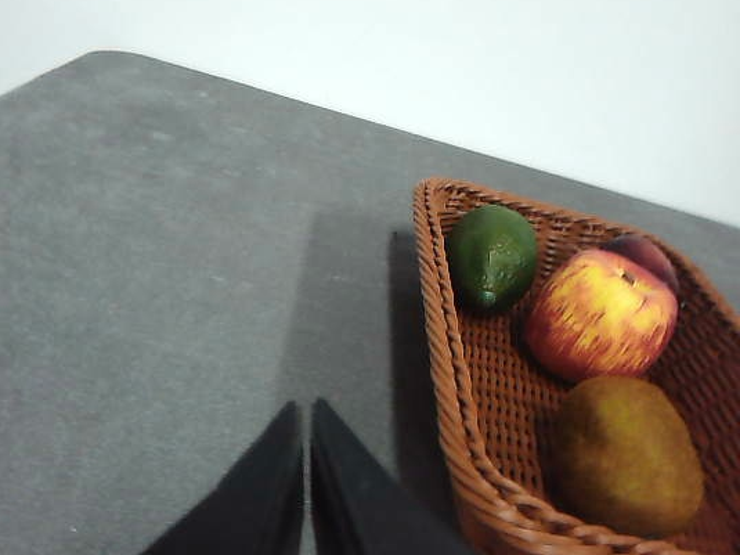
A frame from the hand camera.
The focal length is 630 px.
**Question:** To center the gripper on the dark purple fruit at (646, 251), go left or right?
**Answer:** right

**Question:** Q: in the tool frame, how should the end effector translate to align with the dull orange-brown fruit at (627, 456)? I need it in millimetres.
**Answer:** 127 millimeters right, 88 millimeters down

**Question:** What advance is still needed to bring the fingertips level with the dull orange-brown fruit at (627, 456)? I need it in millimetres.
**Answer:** roughly 106 millimeters

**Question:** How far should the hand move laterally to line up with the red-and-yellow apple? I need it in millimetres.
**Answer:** 149 millimeters right

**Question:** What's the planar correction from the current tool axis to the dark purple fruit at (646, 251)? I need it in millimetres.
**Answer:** 207 millimeters right, 55 millimeters down

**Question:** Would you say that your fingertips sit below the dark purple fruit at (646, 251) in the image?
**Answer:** yes

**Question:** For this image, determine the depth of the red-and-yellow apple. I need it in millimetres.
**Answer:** roughly 321 millimeters

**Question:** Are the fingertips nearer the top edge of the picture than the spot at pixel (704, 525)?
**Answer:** yes

